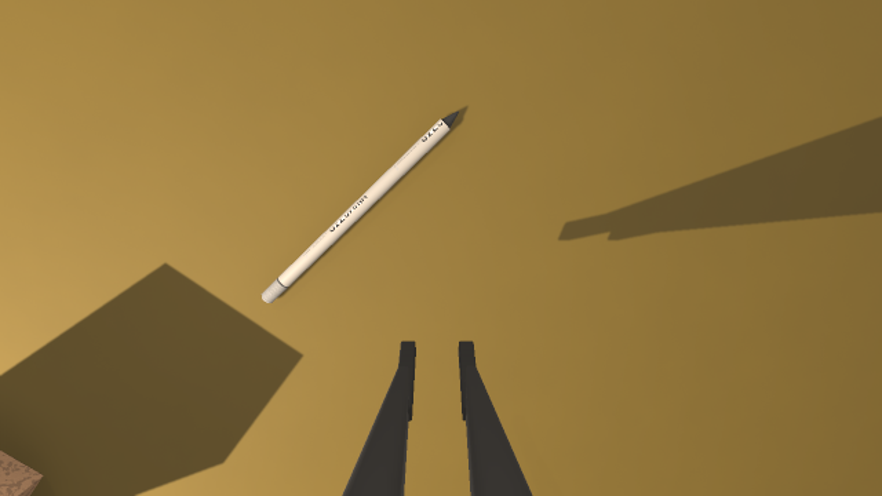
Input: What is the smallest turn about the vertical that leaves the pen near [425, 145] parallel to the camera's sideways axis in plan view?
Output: 43 deg
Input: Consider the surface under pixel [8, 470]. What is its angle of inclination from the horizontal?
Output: 90 deg
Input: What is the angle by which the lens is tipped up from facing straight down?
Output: 11 deg
